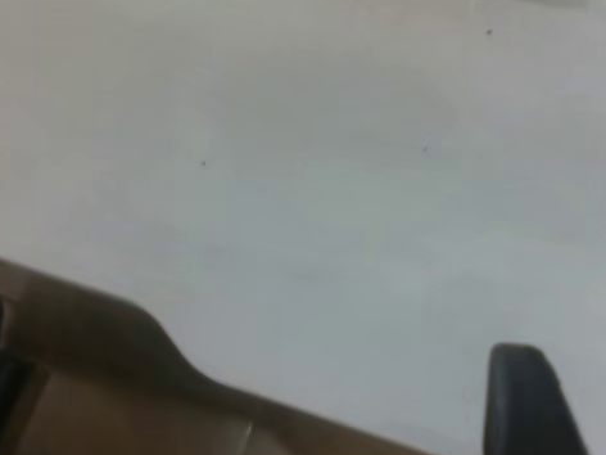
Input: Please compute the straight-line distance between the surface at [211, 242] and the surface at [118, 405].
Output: 87.5 centimetres
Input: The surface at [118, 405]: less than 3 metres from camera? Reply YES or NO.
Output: YES
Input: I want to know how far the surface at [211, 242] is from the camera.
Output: 43.2 centimetres
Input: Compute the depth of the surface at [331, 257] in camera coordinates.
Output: 42.7 centimetres
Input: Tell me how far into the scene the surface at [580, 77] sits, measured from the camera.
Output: 45.5 centimetres
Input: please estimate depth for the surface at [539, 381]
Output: 10.9 centimetres
